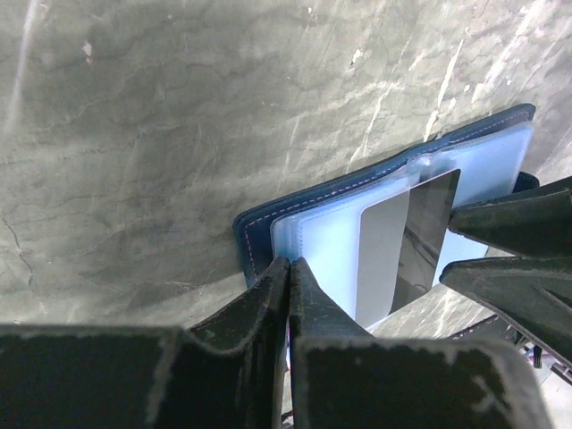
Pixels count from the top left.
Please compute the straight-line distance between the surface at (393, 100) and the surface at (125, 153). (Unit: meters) 0.093 meters
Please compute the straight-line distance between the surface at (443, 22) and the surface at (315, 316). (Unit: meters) 0.112 meters
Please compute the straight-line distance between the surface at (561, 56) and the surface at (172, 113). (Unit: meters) 0.186 meters
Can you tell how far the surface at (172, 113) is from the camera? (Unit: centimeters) 10.4 centimeters
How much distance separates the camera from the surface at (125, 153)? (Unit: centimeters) 10.4 centimeters
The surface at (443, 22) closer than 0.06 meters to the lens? no
